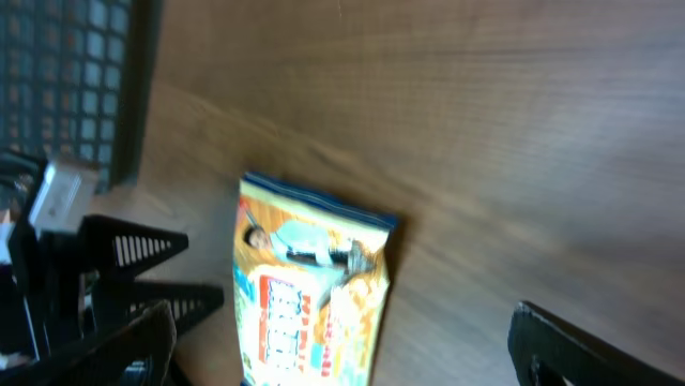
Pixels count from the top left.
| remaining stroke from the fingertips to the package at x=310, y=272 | 13.2 centimetres |
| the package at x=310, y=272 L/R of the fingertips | left |
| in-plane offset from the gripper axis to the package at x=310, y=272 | left 2.1 centimetres and down 8.6 centimetres |
